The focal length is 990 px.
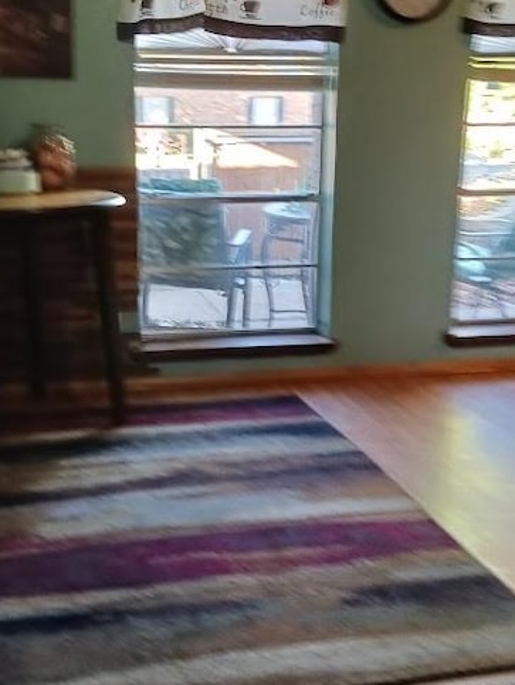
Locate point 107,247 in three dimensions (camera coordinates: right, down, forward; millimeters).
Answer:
(-532, -336, 3478)

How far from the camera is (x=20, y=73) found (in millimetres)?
3727

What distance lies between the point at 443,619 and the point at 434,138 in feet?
8.06

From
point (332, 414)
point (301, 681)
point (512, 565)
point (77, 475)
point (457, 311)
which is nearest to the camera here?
point (301, 681)

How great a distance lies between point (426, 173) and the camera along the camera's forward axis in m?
4.27

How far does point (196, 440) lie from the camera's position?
11.5ft

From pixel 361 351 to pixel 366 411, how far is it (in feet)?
1.74

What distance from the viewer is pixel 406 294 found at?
4374 millimetres

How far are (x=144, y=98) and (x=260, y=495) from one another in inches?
70.9

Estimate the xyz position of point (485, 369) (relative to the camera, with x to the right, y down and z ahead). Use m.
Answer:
(1.03, 0.12, 4.49)

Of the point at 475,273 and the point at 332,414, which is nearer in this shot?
the point at 332,414

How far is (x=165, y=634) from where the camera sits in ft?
7.37

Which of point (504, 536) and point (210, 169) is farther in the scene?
point (210, 169)

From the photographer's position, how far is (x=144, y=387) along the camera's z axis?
4103 mm

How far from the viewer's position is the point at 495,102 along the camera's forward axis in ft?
14.3

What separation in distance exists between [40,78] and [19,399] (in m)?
1.25

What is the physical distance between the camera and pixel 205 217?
4202 mm

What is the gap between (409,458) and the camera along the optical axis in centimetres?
341

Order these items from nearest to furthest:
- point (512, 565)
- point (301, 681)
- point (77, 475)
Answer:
point (301, 681)
point (512, 565)
point (77, 475)

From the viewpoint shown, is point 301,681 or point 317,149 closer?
point 301,681

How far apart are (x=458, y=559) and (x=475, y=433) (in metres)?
1.10

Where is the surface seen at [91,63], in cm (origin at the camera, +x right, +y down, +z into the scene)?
(-64, -108, 379)

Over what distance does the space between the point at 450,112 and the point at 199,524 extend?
2281 millimetres
